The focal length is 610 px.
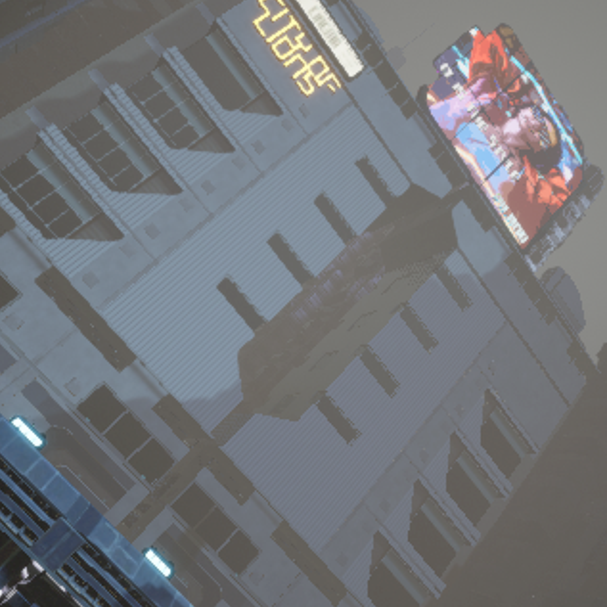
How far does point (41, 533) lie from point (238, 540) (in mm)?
31276

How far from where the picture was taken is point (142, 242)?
4594 centimetres

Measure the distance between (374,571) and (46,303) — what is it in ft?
112

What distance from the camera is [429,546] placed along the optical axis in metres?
53.6

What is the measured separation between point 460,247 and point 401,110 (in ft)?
47.9

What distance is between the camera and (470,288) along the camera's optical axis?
6026 centimetres

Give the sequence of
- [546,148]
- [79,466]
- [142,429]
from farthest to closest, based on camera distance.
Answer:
[546,148]
[142,429]
[79,466]

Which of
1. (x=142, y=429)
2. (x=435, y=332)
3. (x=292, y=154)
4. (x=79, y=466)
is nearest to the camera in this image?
(x=79, y=466)

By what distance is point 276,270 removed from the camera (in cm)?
5078

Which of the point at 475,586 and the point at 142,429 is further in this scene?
the point at 475,586

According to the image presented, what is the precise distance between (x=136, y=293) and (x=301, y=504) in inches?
824

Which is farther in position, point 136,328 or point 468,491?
point 468,491

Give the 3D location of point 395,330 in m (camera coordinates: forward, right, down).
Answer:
(55.24, 8.22, 2.60)

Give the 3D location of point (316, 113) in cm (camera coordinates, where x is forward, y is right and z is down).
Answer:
(5539, 112, -1622)

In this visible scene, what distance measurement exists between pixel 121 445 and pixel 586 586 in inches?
1663

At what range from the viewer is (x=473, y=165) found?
6306 centimetres

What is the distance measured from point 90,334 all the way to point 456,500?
35772 mm

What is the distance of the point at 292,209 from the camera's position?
172 ft

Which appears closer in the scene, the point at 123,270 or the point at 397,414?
the point at 123,270

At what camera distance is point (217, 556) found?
44.0 metres

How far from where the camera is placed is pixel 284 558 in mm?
46499

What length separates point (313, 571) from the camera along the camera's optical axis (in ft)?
166

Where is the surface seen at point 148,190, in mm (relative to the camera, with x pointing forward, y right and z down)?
(47430, -11824, -8397)
